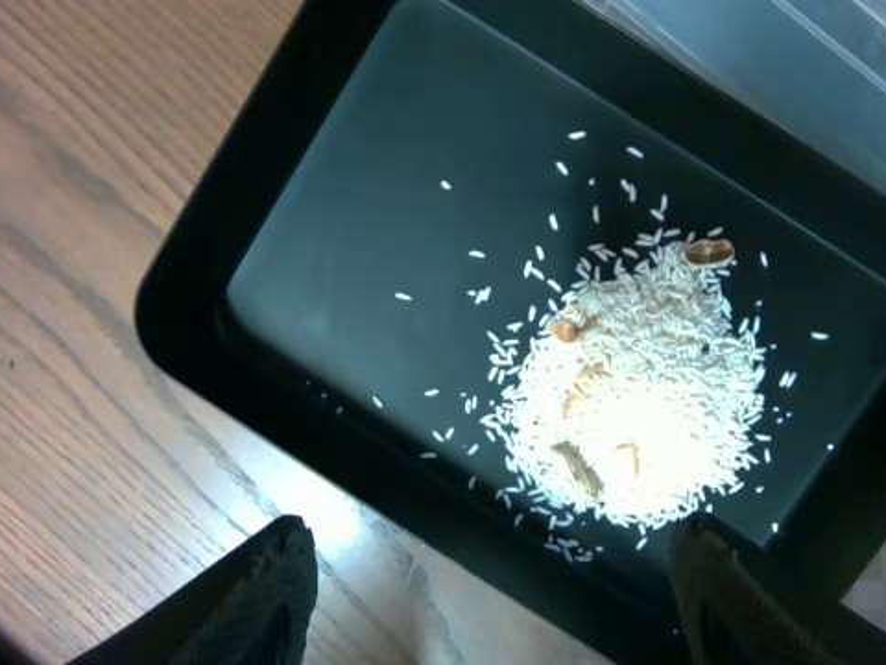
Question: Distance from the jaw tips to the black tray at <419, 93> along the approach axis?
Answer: About 19.0 cm along the axis.

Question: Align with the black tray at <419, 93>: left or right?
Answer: Looks like left.

